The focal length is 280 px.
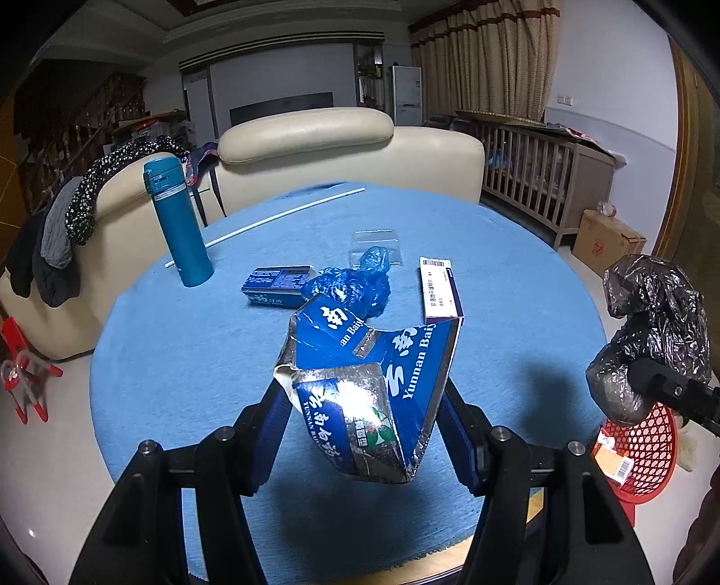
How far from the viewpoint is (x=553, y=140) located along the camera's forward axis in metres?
1.256

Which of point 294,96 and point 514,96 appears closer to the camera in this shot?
point 514,96

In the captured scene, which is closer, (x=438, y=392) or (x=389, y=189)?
(x=438, y=392)

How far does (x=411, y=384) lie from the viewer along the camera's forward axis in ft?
0.336

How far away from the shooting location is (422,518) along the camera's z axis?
0.159 meters

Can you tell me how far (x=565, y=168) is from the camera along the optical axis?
1.265 meters

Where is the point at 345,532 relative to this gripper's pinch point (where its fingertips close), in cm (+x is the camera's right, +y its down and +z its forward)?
(-1.0, 12.9, 2.3)

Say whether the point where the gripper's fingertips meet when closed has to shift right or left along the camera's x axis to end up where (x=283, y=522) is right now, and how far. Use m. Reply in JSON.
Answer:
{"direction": "left", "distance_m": 0.058}

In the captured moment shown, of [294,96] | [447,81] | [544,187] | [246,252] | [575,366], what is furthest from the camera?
[294,96]

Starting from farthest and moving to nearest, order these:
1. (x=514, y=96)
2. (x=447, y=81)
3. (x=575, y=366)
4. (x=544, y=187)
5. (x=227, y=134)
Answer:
1. (x=447, y=81)
2. (x=514, y=96)
3. (x=544, y=187)
4. (x=227, y=134)
5. (x=575, y=366)

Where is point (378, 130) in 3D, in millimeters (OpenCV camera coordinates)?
(56, -520, 684)

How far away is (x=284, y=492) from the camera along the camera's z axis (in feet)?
0.586

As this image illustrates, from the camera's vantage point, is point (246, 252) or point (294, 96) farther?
point (294, 96)

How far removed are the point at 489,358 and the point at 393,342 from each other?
20.2 centimetres

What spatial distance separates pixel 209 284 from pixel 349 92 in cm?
468.7

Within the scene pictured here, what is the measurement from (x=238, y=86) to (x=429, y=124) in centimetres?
303.6

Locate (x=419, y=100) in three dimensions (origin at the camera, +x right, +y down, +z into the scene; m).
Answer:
(0.982, -3.405, 3.494)

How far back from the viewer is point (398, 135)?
74.1cm

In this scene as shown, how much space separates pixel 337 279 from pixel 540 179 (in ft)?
6.702

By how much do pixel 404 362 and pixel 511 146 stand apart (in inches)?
93.31

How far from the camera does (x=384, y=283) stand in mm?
329

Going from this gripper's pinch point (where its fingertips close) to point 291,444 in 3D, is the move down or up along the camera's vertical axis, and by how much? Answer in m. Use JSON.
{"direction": "down", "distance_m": 0.082}

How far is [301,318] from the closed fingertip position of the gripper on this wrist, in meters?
0.041

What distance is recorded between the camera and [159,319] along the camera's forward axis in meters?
0.352

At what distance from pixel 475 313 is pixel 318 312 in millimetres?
253

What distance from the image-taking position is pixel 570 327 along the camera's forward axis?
29.3 centimetres

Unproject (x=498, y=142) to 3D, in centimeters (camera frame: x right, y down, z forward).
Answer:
(117.5, -139.3, 180.0)
